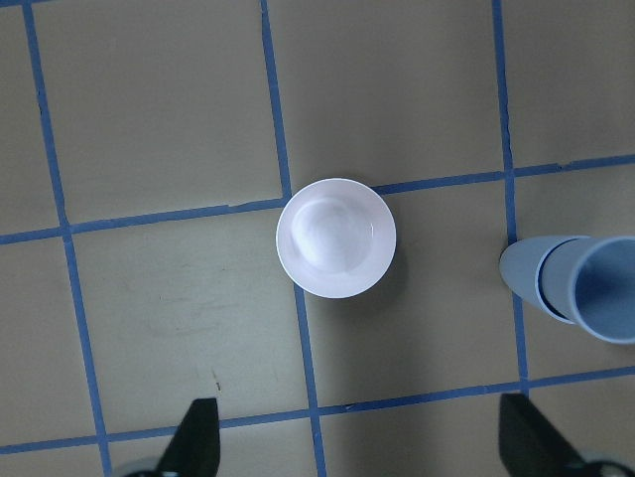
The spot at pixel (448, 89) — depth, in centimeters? 48.4 cm
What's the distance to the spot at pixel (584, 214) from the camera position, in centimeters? 50.2 cm
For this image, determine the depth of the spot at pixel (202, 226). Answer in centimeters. 49.3 cm
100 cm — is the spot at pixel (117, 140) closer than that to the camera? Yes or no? yes
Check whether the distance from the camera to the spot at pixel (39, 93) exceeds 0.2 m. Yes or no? yes
